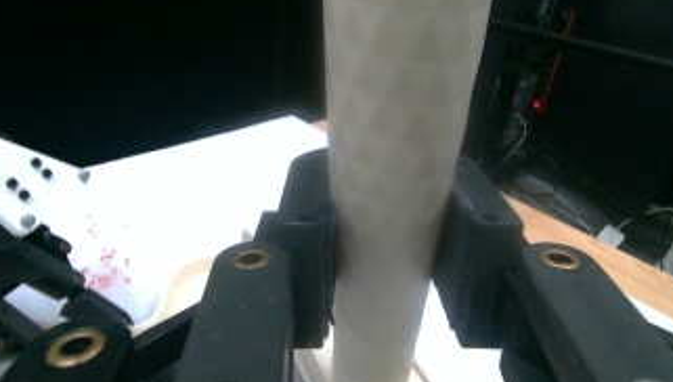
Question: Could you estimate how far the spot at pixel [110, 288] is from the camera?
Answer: Around 13.6in.

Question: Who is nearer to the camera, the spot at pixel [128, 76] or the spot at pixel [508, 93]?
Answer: The spot at pixel [128, 76].

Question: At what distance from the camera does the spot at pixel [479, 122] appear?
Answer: Around 63.3in.

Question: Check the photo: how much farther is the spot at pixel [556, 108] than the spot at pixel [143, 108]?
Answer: Around 33.2in.

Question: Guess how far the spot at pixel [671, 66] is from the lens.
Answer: Around 35.0in.

